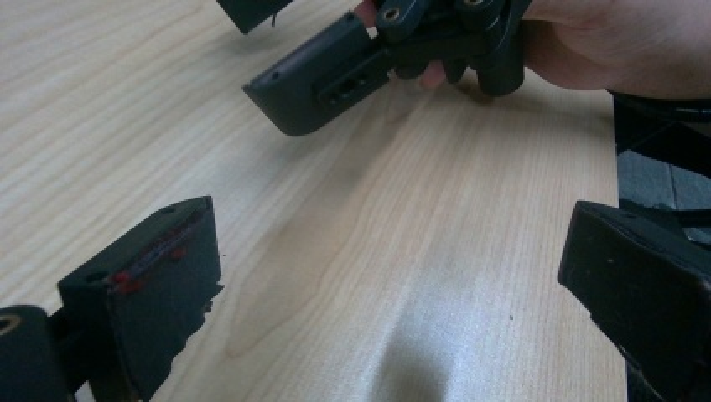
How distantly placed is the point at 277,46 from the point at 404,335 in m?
0.170

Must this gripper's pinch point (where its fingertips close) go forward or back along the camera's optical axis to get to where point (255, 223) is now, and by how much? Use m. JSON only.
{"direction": "forward", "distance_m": 0.022}

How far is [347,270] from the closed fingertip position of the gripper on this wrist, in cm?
2.9

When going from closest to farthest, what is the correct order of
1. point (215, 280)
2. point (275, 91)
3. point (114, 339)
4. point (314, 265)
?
point (114, 339) < point (215, 280) < point (275, 91) < point (314, 265)

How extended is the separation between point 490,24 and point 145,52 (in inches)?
6.44

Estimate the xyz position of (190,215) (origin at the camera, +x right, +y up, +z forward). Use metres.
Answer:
(-0.034, -0.003, 0.074)

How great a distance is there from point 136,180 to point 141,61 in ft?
0.242

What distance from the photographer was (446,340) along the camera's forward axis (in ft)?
0.414

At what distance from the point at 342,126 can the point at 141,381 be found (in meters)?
0.142

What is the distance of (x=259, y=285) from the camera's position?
122 millimetres

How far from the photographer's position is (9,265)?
0.108m

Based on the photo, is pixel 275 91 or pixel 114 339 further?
pixel 275 91

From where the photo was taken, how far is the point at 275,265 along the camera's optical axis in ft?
0.419

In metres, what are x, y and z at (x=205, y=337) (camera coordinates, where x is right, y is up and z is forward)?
(-0.045, -0.041, 0.109)

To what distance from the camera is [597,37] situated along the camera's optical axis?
5.96 inches

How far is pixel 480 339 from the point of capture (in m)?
0.129

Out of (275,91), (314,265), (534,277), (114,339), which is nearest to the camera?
(114,339)

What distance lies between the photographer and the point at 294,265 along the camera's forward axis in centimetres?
12.9

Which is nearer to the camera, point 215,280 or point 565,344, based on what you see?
point 215,280

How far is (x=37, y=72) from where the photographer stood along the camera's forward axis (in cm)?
15.4

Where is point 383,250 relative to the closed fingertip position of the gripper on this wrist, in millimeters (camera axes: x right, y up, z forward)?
(1, -12, 29)

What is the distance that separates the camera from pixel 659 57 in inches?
6.43

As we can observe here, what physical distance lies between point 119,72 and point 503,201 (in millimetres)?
189

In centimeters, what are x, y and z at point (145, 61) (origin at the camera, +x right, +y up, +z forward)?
(-10.1, 6.8, 17.4)

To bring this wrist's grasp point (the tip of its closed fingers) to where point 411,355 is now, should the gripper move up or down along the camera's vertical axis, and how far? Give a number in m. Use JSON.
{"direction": "down", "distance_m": 0.044}

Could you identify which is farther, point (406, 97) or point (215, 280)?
point (406, 97)
